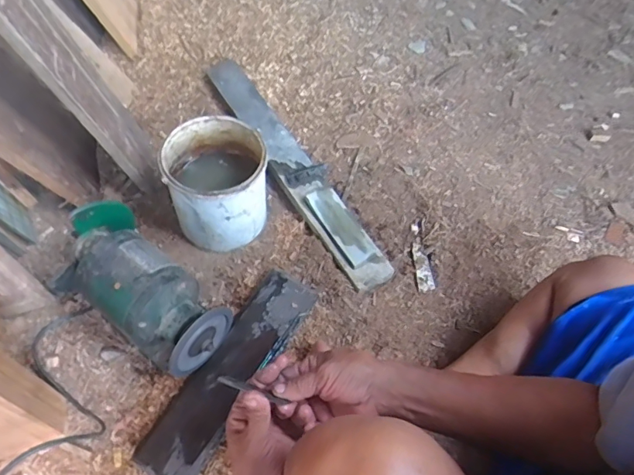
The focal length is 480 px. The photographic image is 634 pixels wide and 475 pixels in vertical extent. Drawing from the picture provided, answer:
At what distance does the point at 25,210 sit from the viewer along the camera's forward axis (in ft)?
3.17

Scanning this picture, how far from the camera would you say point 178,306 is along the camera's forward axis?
680 millimetres

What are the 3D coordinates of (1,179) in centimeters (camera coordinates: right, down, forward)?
(-60.5, -11.0, 90.5)

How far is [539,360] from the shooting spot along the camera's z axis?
0.69m

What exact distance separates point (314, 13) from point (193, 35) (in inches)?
13.08

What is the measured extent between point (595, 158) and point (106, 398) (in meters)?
1.04

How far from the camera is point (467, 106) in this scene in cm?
112.7

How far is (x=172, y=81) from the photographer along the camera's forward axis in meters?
1.16

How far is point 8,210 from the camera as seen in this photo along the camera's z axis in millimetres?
885

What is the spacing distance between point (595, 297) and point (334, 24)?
95.1cm

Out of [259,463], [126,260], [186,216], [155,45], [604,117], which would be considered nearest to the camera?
[259,463]

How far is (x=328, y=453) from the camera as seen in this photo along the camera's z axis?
1.089 feet

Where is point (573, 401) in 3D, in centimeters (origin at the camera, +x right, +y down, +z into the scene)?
(24.0, 15.4, 45.5)

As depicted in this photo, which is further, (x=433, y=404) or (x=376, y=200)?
(x=376, y=200)

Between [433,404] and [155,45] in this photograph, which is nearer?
[433,404]

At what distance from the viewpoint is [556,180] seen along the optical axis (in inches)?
39.41

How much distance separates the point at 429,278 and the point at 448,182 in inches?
9.35

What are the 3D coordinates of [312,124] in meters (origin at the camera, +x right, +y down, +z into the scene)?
(-0.011, -0.253, 1.095)

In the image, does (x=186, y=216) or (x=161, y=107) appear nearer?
(x=186, y=216)

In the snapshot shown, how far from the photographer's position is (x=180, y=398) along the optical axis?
0.75 m

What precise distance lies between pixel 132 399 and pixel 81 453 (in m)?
0.10

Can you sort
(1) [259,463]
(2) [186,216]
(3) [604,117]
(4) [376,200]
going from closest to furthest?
(1) [259,463] < (2) [186,216] < (4) [376,200] < (3) [604,117]

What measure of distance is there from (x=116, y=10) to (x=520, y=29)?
983 mm
